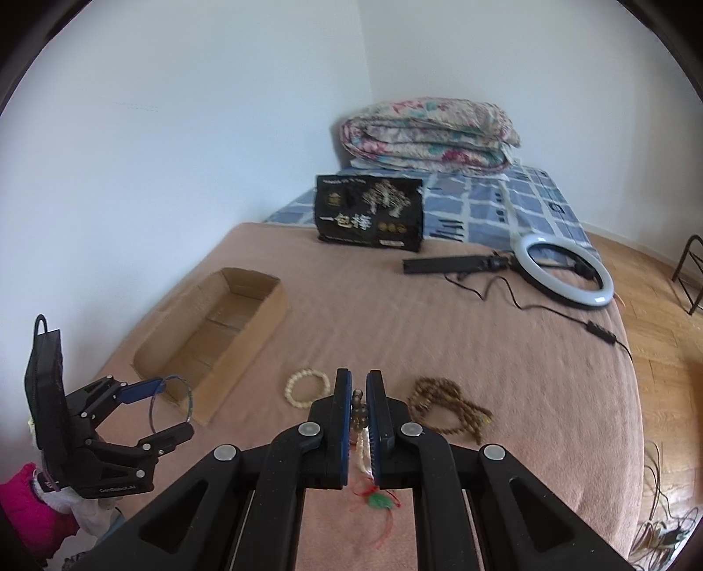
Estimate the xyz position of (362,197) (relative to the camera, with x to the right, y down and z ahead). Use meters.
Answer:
(0.018, -0.222, 0.527)

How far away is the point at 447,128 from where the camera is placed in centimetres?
83.2

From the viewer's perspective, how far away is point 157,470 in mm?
251

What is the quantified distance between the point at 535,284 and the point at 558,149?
1.229 m

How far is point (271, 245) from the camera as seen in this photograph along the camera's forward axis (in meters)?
0.630

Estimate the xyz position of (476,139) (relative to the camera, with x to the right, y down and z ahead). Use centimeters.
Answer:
(47.3, -63.8, 82.2)

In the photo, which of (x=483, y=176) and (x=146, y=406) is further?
(x=483, y=176)

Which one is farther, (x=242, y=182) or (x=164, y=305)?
(x=242, y=182)

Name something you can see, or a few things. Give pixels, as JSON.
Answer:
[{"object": "pearl necklace", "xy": [361, 444]}]

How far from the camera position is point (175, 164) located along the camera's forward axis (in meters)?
0.484

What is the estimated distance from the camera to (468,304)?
418 mm

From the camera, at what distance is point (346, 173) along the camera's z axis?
1098mm

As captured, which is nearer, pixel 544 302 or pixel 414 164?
pixel 544 302

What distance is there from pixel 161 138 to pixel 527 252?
0.845 m

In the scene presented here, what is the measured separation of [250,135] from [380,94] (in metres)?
0.979

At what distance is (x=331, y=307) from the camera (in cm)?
45.1

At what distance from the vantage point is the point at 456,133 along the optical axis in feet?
2.765

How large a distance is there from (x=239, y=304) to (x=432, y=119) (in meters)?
0.935
